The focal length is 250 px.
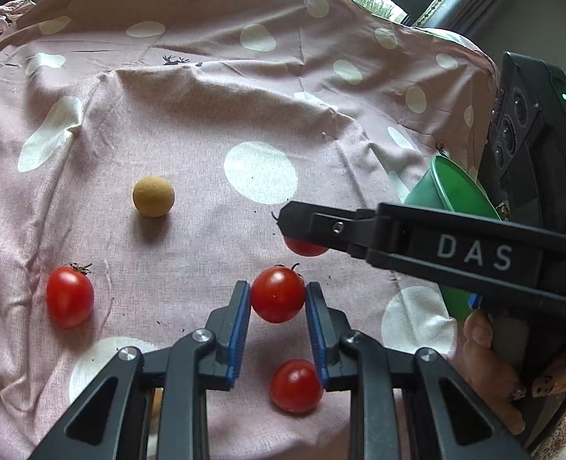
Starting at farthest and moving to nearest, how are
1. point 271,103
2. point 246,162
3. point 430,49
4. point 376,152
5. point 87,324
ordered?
point 430,49 > point 376,152 > point 271,103 > point 246,162 > point 87,324

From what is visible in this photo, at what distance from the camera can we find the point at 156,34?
10.53 inches

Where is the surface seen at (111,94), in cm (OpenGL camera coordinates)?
(-14.2, 11.2, -14.7)

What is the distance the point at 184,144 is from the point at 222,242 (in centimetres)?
9.5

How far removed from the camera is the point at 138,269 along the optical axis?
4.91 inches

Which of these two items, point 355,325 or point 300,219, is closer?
point 300,219

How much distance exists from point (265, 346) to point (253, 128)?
0.191 m

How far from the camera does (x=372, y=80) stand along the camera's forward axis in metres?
0.453

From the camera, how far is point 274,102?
23.2 centimetres

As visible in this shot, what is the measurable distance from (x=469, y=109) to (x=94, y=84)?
0.774 meters

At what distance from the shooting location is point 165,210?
0.142m

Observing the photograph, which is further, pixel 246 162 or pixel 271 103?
pixel 271 103

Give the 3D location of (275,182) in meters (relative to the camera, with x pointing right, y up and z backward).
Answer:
(-0.006, 0.041, -0.210)

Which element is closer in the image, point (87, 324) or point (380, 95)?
point (87, 324)

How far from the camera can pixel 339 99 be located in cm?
37.9

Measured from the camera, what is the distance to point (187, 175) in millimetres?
174

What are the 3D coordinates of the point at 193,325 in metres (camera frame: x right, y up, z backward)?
(-0.049, -0.053, -0.124)

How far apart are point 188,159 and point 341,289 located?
0.155 m

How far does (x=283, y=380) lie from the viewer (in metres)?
0.108

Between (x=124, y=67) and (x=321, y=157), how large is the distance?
0.859ft

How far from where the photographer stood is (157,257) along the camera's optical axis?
0.135m

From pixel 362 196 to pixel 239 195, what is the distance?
0.369ft

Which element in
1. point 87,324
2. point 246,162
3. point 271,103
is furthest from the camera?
point 271,103
